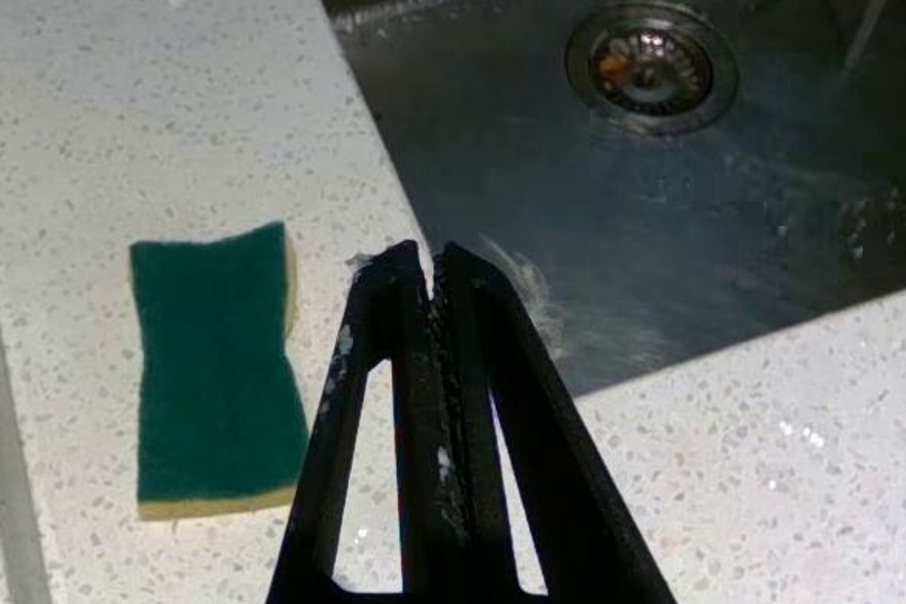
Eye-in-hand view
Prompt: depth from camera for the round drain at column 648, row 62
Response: approximately 70.6cm

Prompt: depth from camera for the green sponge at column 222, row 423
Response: approximately 32.8cm

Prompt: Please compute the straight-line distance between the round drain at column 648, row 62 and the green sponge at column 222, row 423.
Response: approximately 50.5cm

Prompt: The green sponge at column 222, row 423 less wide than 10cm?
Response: yes

